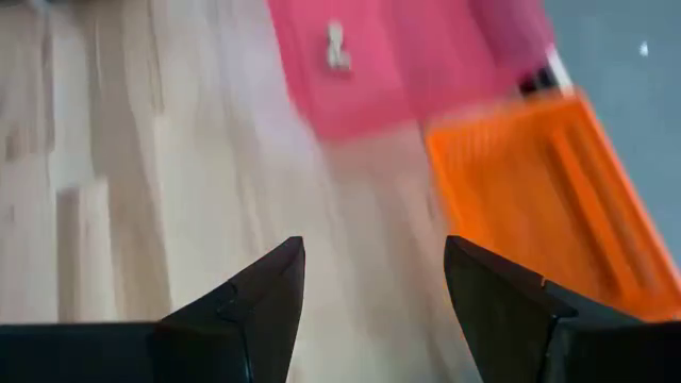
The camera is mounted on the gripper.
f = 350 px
(1) What's the distance from my viewpoint to the spot at 455,339?
Solution: 24.7 centimeters
(2) Does the spot at 249,253 fall at a range of less than 10 centimeters from the camera? True or false?
Solution: false
(3) Distance to the spot at 311,162 exceeds distance to the spot at 486,263 by how much?
Solution: 20.3 centimeters
(4) Camera distance of the spot at 193,110?
Solution: 30.4 centimeters
